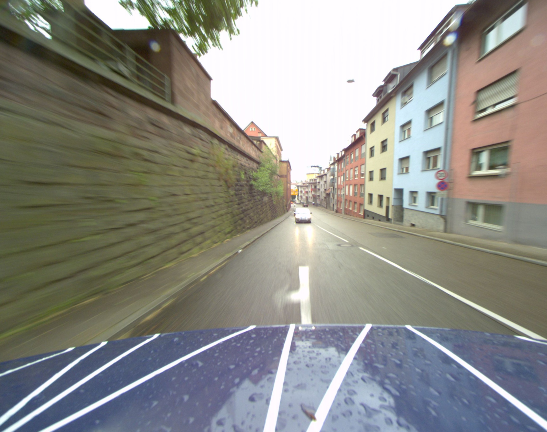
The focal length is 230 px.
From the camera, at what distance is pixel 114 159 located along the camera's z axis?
16.0ft

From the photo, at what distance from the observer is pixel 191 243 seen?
7407mm

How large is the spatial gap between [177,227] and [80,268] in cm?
298

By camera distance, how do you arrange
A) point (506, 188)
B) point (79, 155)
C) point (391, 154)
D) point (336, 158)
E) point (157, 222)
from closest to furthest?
point (79, 155)
point (157, 222)
point (506, 188)
point (391, 154)
point (336, 158)

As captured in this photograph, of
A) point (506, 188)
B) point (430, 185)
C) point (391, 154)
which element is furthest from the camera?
point (391, 154)

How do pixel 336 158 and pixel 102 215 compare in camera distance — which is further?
pixel 336 158

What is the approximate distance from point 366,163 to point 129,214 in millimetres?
28141

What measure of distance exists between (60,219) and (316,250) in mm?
6872

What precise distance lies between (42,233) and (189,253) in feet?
12.7

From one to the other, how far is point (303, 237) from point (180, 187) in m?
6.85

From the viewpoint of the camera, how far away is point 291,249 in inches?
347

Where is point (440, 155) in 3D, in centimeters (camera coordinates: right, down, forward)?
(1043, -377, 1305)

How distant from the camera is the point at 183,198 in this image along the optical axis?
7429mm

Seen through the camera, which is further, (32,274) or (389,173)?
(389,173)

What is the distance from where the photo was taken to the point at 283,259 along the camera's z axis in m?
7.36

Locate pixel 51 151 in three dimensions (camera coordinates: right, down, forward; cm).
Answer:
(-339, -100, 380)

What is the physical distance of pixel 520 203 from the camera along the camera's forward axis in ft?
25.9

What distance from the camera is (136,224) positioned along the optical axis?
5.22 m

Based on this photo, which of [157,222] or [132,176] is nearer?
[132,176]

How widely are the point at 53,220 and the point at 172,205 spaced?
10.5 feet

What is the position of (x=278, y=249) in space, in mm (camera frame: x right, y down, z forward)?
(280, 1354, 9290)

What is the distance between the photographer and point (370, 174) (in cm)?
2681

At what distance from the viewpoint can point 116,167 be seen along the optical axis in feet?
16.5
